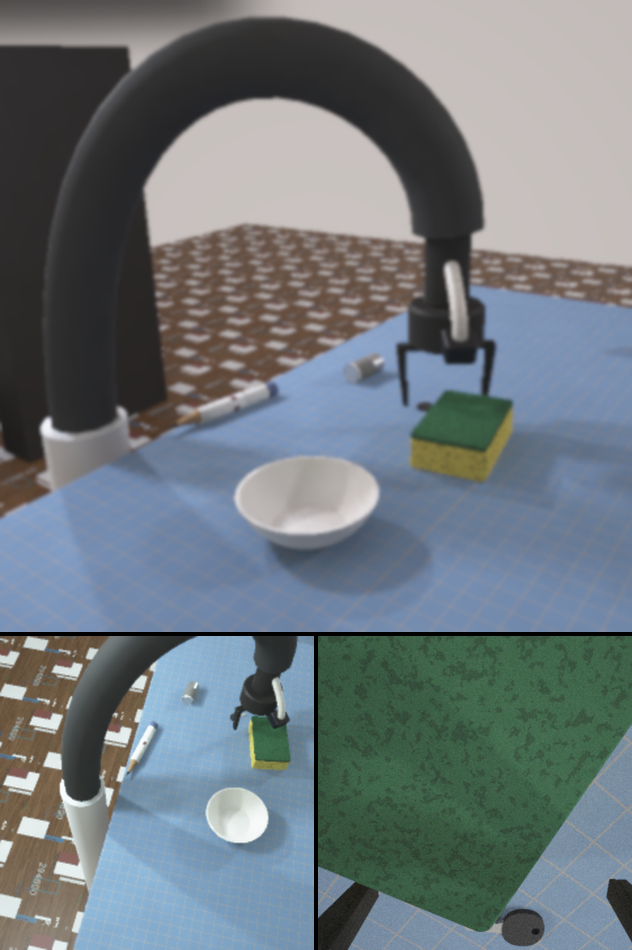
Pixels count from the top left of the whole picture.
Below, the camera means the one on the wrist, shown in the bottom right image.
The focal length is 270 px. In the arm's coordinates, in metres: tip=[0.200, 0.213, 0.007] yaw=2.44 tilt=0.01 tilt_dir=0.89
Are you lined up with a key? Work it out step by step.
Key: at (519, 927)
Spot straight below the gripper: (492, 851)
Gap right in the picture: about 0.013 m
Gap up in the picture: about -0.039 m
Picture right, in the arm's axes = (cos(yaw), sin(yaw)) = (cos(2.44), sin(2.44)) = (-0.764, 0.645)
Picture up, in the arm's axes = (-sin(yaw), cos(yaw)) = (-0.645, -0.764)
Move = gap right * picture right + gap up * picture up = 0.013 * (-0.764, 0.645) + (-0.039) * (-0.645, -0.764) = (0.015, 0.038) m
Target = tip + move = (0.200, 0.213) + (0.015, 0.038) = (0.215, 0.251) m
Distance to move = sqrt(0.015^2 + 0.038^2) = 0.041 m
Lined up (within 0.02 m)? 0.041 >= 0.02, so no
